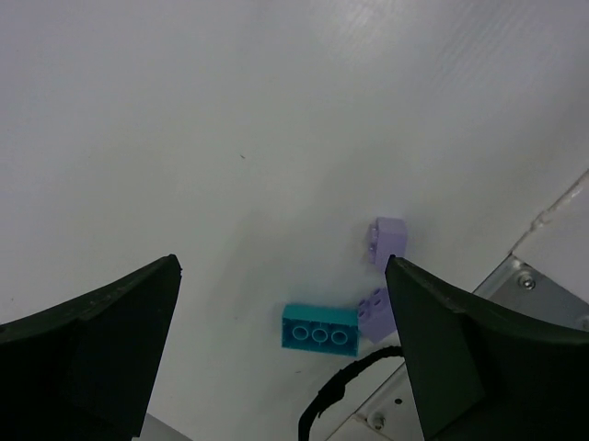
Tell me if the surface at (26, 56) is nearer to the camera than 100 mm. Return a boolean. false
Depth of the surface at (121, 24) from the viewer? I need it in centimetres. 26.0 cm
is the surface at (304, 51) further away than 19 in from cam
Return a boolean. false
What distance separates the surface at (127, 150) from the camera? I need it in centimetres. 29.1 cm
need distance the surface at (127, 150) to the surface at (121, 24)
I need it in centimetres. 9.2 cm
